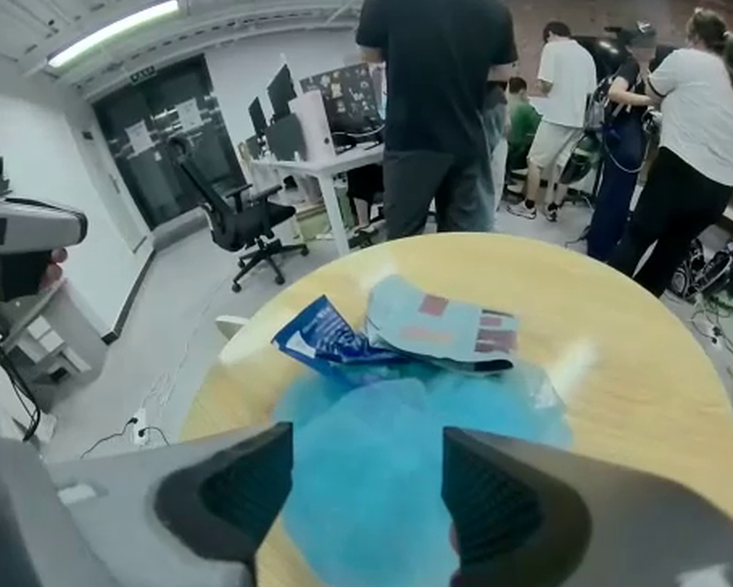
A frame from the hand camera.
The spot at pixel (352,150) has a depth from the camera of 1202 millimeters.
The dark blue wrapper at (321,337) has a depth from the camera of 203 millimeters.
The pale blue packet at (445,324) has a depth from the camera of 243 millimeters.
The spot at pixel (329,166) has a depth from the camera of 1067 millimeters.
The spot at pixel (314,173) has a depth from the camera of 1151 millimeters.
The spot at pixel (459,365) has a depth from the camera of 193 millimeters.
